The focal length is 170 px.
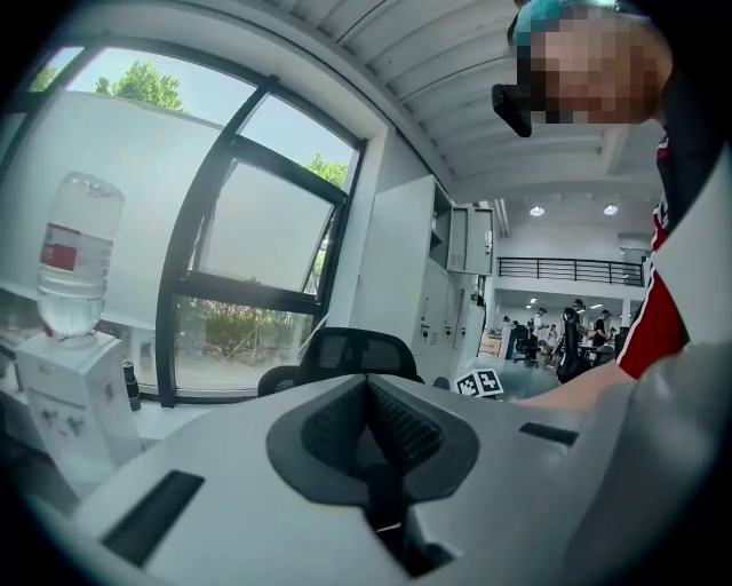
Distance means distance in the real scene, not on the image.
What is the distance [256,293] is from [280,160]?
89.9 cm

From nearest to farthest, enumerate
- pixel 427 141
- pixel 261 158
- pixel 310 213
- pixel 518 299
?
pixel 261 158 < pixel 310 213 < pixel 427 141 < pixel 518 299

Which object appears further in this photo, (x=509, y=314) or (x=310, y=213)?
(x=509, y=314)

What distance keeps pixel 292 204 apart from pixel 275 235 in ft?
0.878

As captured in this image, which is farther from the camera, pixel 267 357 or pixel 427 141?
pixel 427 141

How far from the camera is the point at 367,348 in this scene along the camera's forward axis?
1.738 feet

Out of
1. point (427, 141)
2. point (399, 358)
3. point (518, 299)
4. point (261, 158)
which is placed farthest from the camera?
point (518, 299)

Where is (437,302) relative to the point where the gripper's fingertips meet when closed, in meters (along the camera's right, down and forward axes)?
(0.369, 0.015, 0.778)

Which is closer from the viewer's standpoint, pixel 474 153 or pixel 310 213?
pixel 310 213

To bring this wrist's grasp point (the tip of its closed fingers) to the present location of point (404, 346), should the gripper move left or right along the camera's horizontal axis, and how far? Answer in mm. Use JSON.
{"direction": "right", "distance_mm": 114}

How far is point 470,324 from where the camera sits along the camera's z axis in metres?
1.449

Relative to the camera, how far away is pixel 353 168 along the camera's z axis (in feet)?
4.474

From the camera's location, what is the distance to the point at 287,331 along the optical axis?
1244 mm

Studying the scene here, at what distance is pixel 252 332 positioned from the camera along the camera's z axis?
1.057 meters

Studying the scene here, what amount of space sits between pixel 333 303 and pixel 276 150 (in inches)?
47.72

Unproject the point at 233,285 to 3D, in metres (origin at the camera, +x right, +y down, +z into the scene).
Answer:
(-0.774, -0.026, 0.862)

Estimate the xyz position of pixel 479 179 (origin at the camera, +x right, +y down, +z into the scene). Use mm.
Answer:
(1502, -1482, 1838)

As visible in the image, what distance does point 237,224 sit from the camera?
944mm

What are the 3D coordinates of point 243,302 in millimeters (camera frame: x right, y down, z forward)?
(-746, 77, 911)

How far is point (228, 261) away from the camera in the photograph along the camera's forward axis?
37.44 inches

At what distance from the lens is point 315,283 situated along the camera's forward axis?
1.395m

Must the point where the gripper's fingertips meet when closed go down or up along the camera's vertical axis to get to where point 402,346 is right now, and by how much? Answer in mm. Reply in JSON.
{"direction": "down", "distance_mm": 131}

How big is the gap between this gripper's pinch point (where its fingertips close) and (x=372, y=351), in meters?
0.443

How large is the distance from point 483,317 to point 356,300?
148.8 cm

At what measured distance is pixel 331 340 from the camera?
486 mm

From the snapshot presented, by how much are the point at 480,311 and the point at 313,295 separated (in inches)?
63.79

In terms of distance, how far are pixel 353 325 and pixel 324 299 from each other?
356 millimetres
